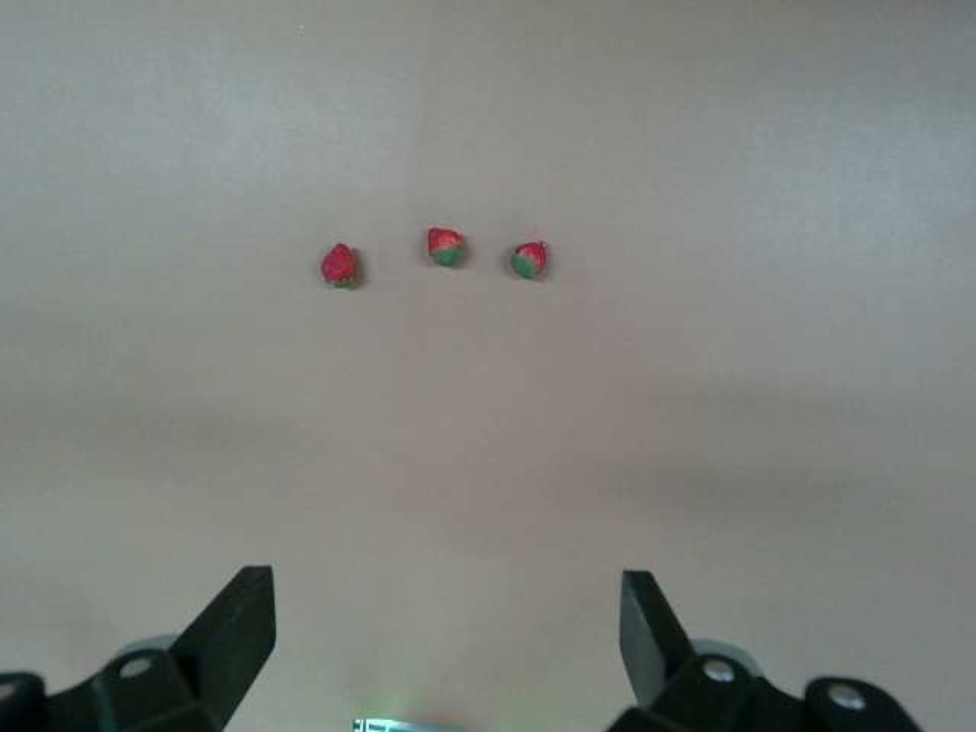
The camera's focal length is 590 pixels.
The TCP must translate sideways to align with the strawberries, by 122 millimetres to the left.
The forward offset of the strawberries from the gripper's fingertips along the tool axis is 379 millimetres.
